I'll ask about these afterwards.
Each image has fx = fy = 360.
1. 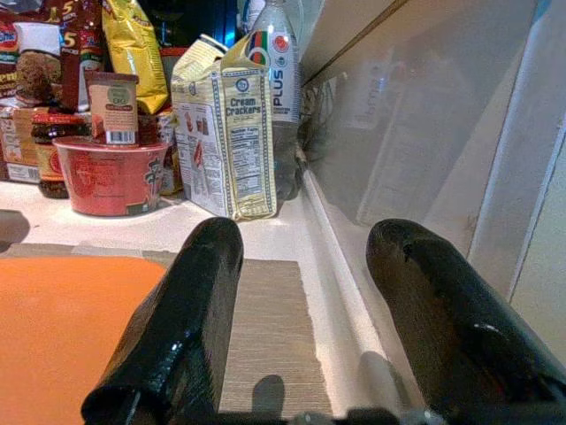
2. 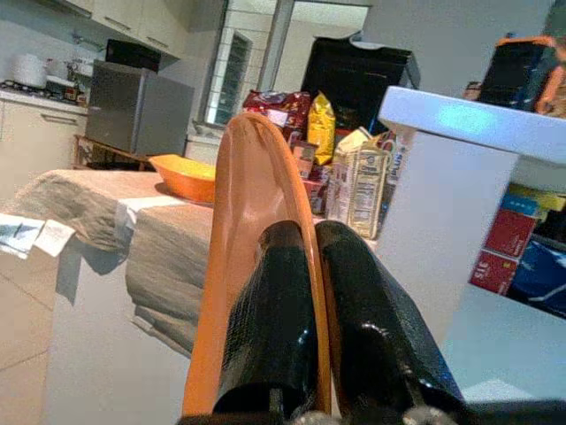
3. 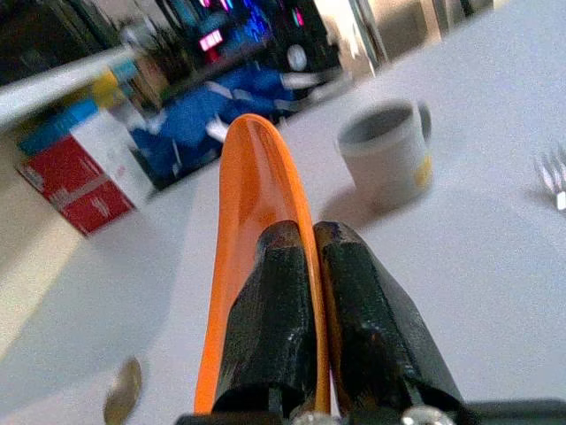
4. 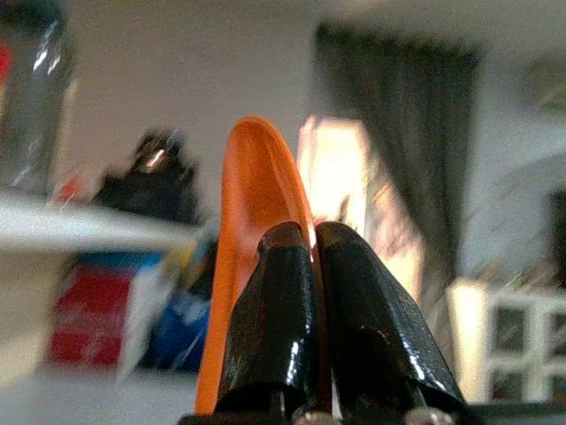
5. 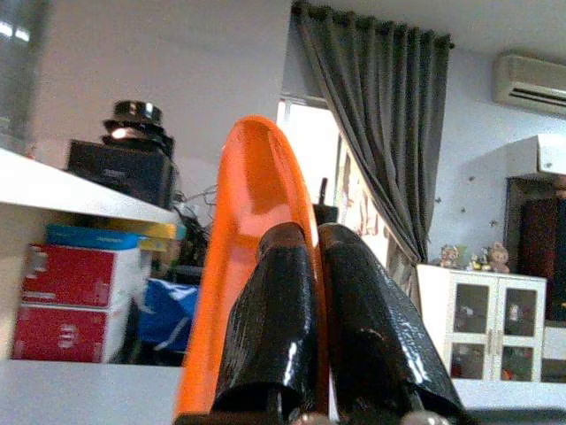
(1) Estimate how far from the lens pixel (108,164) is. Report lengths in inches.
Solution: Approx. 36.0 in.
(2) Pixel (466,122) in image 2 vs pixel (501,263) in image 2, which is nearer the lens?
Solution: Pixel (466,122) in image 2.
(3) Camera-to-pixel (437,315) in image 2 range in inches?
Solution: Approx. 14.1 in.
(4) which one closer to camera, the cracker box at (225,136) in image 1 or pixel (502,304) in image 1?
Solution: Pixel (502,304) in image 1.
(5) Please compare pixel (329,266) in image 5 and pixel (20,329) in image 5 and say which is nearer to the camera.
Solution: Pixel (329,266) in image 5.
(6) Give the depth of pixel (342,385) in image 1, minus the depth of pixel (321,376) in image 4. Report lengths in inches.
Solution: 4.5 in.
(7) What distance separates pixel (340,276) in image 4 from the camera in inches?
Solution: Approx. 2.7 in.
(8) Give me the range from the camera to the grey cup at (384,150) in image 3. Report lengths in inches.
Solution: Approx. 12.0 in.
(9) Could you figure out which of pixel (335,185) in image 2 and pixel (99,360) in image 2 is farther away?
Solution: Pixel (335,185) in image 2.
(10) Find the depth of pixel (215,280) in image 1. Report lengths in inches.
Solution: Approx. 2.8 in.
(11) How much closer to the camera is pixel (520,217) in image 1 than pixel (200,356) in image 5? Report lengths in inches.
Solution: 4.6 in.
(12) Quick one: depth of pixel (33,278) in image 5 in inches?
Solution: Approx. 26.8 in.
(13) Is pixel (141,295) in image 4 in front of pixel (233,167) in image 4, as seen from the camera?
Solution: No.
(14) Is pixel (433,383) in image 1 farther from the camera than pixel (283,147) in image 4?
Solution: No.
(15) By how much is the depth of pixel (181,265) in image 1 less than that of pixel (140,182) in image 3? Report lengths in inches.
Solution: 30.7 in.
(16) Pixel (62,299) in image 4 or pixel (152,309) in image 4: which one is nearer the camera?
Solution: Pixel (62,299) in image 4.
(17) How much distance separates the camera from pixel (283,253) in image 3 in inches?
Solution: Approx. 2.9 in.
